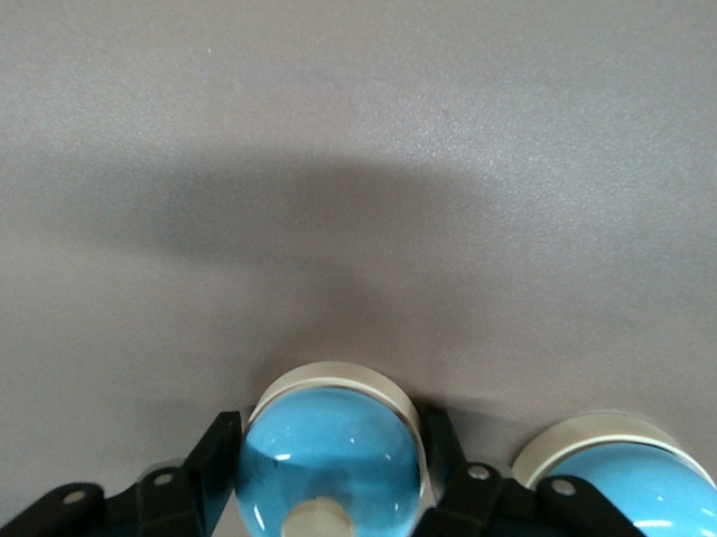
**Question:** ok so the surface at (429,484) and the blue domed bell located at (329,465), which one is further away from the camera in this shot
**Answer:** surface at (429,484)

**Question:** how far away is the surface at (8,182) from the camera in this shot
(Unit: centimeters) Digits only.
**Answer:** 14.9

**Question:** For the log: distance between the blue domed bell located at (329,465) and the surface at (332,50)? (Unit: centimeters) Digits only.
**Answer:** 12.0

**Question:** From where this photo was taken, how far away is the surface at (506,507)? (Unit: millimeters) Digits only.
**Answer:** 104

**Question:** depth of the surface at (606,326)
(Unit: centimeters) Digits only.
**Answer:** 13.7

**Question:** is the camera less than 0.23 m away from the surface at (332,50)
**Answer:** yes

